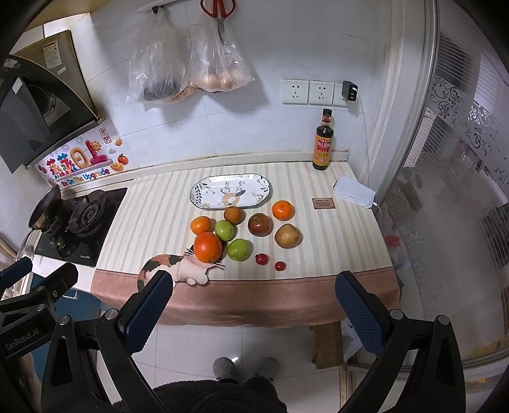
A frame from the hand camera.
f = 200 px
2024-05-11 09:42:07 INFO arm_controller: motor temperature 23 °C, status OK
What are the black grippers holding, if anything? Nothing
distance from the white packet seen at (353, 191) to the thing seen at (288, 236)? ~32 centimetres
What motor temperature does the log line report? 23 °C
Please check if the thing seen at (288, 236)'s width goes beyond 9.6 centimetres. nope
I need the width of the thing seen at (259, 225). ~7 centimetres
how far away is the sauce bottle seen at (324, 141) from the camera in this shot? ~63 centimetres
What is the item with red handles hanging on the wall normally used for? Cutting things
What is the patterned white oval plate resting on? A striped tablecloth
